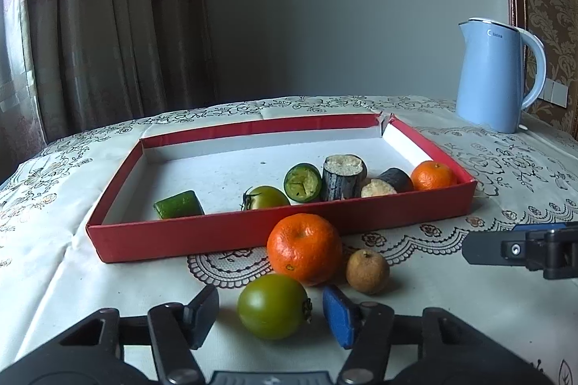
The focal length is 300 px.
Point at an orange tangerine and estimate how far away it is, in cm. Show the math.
Position in the image: (304, 249)
Endpoints: (270, 232), (342, 264)
Size in the image = sqrt((342 - 270)^2 + (264 - 232)^2) = 79 px
True size ≈ 4.6 cm
Depth = focal length * true size / size in the image = 300 * 4.6 / 79 = 17.5 cm
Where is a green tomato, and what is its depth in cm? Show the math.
Position in the image: (265, 197)
Endpoints: (242, 199), (284, 194)
Size in the image = sqrt((284 - 242)^2 + (199 - 194)^2) = 42 px
True size ≈ 3.0 cm
Depth = focal length * true size / size in the image = 300 * 3.0 / 42 = 21.4 cm
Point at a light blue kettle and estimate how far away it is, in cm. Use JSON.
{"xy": [493, 76], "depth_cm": 40.5}
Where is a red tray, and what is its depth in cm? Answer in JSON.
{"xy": [216, 235], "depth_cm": 19.2}
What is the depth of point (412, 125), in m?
0.430
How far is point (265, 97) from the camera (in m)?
1.191
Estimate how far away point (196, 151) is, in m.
0.341
